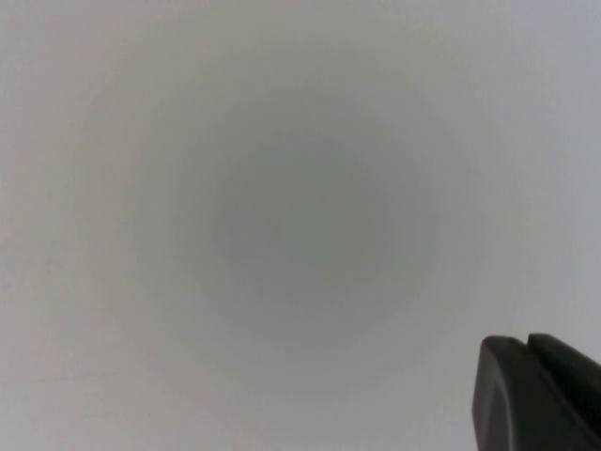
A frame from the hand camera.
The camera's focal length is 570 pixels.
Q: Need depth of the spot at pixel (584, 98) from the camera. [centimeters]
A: 46.2 centimeters
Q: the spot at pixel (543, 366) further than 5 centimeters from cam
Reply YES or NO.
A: YES
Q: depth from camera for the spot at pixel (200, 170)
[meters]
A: 0.480 meters
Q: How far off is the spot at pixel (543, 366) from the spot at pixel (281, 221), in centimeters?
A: 39.5 centimeters
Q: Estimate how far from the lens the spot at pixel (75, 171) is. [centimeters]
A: 48.0 centimeters
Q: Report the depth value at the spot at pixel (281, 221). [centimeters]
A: 48.8 centimeters
